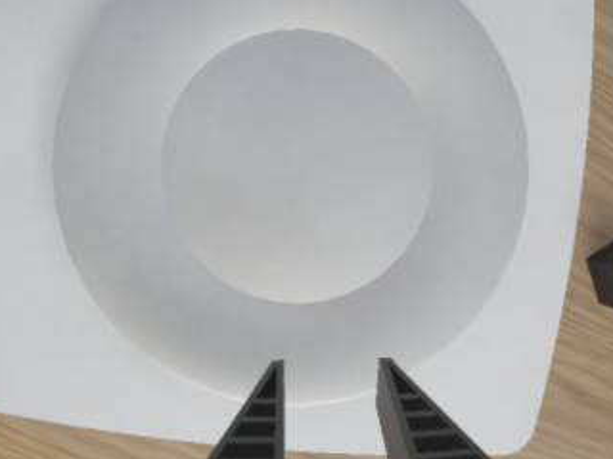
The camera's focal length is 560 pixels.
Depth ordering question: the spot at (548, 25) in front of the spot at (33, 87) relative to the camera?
No
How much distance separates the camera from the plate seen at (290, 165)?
10.4 in from the camera.
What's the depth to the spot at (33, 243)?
It's 9.9 in away.
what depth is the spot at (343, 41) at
10.4 in from the camera.
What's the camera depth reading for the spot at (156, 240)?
Depth: 10.0 in.
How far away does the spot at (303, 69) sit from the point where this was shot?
It's roughly 10.3 in from the lens.
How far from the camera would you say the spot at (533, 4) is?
It's roughly 11.1 in from the lens.
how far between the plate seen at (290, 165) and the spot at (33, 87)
I'd say 5.2 in.
